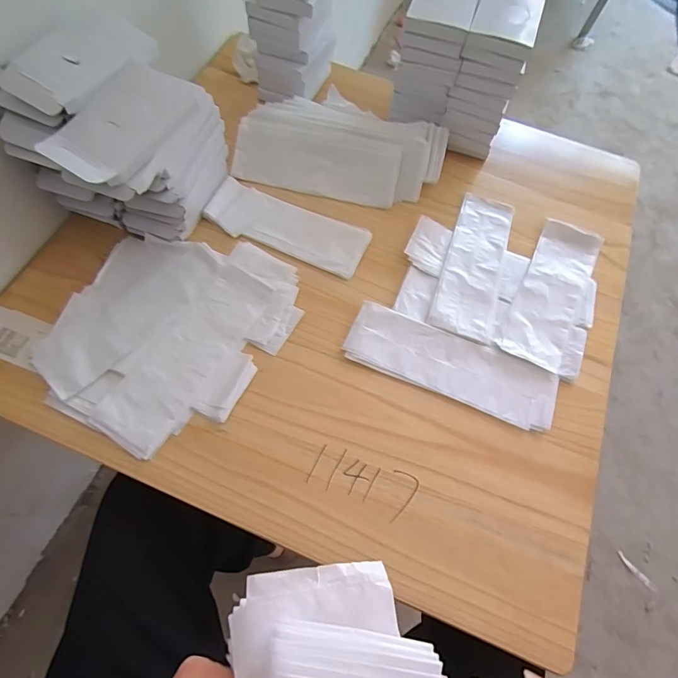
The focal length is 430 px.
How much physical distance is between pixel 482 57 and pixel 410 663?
65.5 centimetres

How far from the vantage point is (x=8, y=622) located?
2.563 feet

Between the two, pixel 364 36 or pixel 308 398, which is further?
pixel 364 36

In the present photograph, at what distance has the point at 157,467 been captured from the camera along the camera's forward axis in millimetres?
462

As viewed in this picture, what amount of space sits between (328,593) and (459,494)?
29.9 cm

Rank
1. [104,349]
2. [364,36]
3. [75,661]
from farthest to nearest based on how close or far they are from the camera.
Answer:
1. [364,36]
2. [104,349]
3. [75,661]

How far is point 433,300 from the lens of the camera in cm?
57.0

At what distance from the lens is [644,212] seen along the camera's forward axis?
1244 mm

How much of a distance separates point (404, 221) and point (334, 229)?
0.105 metres

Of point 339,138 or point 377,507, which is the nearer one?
point 377,507

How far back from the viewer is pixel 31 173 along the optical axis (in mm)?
507

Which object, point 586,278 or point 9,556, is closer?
point 586,278

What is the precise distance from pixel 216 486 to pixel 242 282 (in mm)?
252

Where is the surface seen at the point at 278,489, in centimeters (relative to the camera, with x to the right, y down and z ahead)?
(-6.6, 16.4, 46.5)

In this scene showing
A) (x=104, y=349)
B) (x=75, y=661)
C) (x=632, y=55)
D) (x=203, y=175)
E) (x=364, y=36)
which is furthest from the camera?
(x=632, y=55)

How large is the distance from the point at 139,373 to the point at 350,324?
0.860ft

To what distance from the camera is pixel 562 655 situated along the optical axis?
0.414 m

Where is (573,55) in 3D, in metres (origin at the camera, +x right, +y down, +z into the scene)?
(0.774, -0.937, 1.407)

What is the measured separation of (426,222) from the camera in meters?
0.618

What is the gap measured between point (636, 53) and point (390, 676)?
6.568ft

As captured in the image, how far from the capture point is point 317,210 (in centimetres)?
62.1

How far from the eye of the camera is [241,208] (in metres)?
0.606

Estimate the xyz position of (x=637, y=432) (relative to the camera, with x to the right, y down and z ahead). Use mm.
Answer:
(672, 211, 958)
